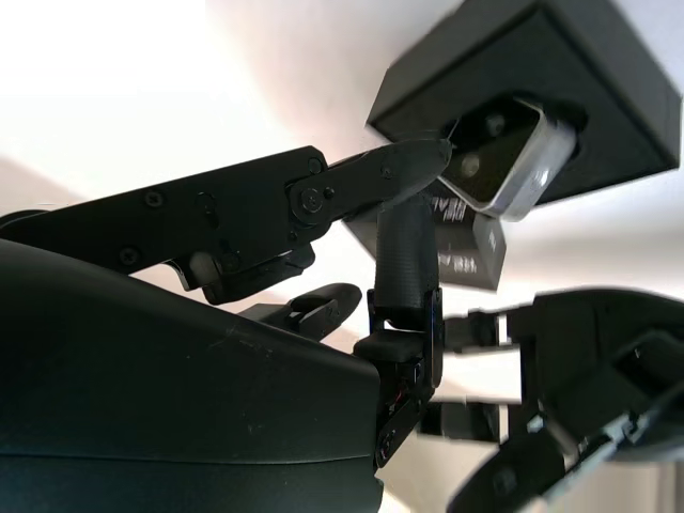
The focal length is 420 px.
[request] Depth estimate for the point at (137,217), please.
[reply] The distance between the lens and the point at (137,217) is 7.1 centimetres.
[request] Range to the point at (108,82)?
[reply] From the viewpoint of this photo, the point at (108,82) is 30.1 centimetres away.
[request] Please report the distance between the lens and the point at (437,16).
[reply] The range from the camera to the point at (437,16) is 16.7 centimetres.
